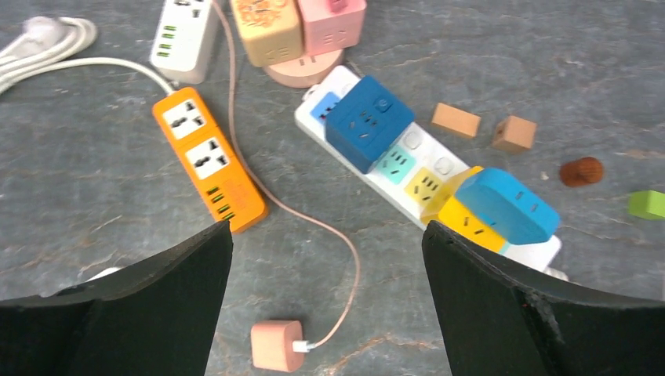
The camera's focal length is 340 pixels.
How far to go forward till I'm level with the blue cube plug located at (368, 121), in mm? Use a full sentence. The gripper's remaining advance to be level with the blue cube plug located at (368, 121) is 149 mm.
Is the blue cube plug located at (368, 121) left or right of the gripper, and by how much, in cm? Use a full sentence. The side-to-side move that centers the gripper on the blue cube plug located at (368, 121) is 3.4 cm right.
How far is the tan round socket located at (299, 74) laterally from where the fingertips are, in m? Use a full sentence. The lateral offset of the tan round socket located at (299, 74) from the gripper fingertips is 0.032 m left.
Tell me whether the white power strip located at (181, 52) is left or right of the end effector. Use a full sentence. Relative to the gripper, the white power strip located at (181, 52) is on the left.
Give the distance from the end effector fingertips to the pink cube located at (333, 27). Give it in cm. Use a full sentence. Measured from the fingertips, the pink cube located at (333, 27) is 24.6 cm away.
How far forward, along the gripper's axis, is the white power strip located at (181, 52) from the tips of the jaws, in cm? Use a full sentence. The axial distance from the jaws to the white power strip located at (181, 52) is 25.9 cm.
